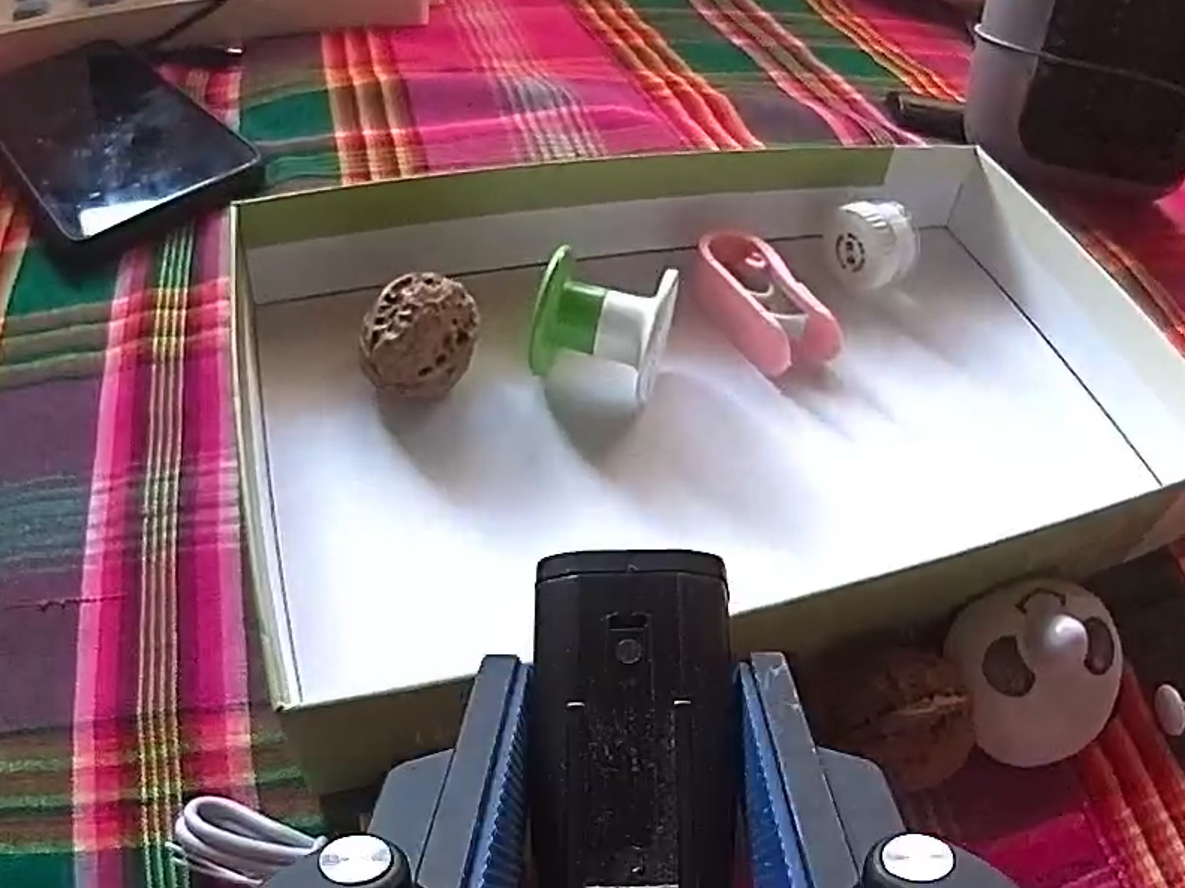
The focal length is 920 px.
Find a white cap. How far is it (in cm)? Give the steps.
Pixel: (875, 243)
Opposite edges: (873, 201), (873, 292)
Size in pixels = 292 - 201 = 91 px
True size ~ 2.8 cm
Distance from the camera = focal length * true size / size in pixels = 920 * 2.8 / 91 = 28.3 cm
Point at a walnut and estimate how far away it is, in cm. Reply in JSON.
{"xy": [418, 330], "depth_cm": 20.7}
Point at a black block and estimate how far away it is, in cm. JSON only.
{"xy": [628, 764], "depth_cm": 10.1}
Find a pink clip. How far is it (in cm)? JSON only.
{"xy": [767, 307], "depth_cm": 25.2}
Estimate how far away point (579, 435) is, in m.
0.225
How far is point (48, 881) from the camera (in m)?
0.134
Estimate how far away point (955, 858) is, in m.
0.077
